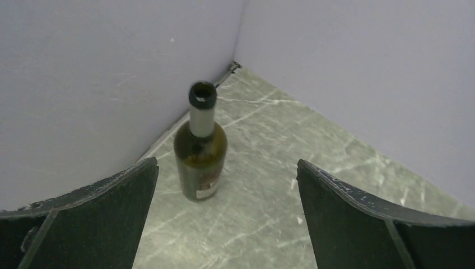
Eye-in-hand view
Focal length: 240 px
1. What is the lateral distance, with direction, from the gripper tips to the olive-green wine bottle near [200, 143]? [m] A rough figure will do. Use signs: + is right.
-0.04
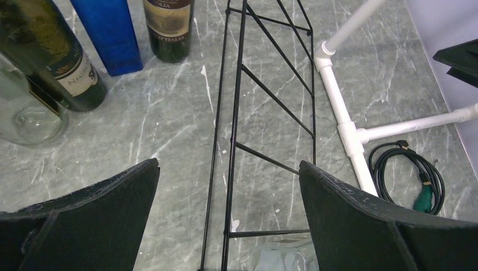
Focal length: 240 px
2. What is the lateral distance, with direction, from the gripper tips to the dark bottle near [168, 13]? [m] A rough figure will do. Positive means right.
-0.09
